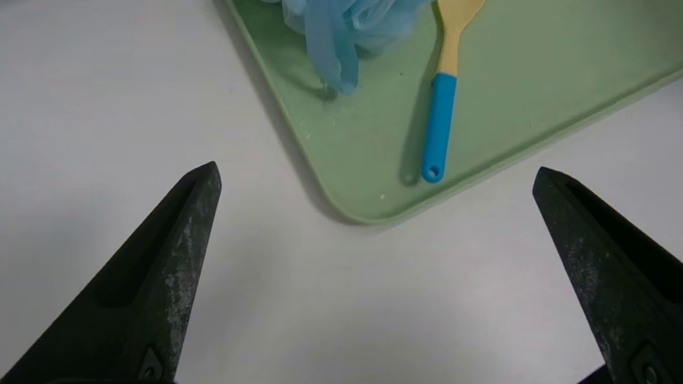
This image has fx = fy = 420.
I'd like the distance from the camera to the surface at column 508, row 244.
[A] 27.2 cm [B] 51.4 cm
[A] 27.2 cm
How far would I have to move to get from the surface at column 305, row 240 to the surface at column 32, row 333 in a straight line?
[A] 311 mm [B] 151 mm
[B] 151 mm
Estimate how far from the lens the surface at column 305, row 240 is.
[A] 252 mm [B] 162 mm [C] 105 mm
[A] 252 mm
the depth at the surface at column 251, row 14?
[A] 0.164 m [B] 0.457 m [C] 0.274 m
[C] 0.274 m
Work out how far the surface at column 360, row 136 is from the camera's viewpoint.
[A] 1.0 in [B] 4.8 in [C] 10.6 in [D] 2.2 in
[C] 10.6 in
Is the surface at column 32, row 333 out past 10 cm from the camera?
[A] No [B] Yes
[B] Yes
